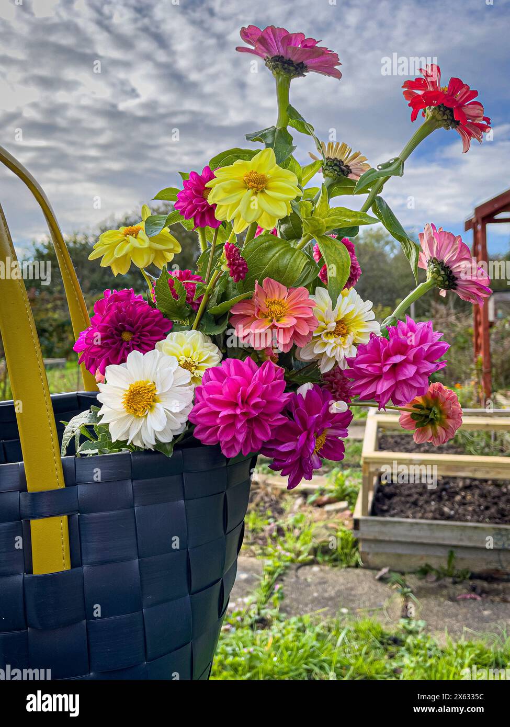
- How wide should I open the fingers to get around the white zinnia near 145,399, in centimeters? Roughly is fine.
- The true width of the white zinnia near 145,399 is 9 centimeters.
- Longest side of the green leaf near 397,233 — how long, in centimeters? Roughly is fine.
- Measured along its longest side, the green leaf near 397,233 is about 9 centimeters.
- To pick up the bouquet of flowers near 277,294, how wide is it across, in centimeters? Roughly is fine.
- The bouquet of flowers near 277,294 measures 35 centimeters across.
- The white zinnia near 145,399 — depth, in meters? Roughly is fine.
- Looking through the camera, the white zinnia near 145,399 is about 0.58 meters away.
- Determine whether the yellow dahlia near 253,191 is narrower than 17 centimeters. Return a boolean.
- true
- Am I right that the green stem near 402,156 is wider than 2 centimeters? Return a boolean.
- false
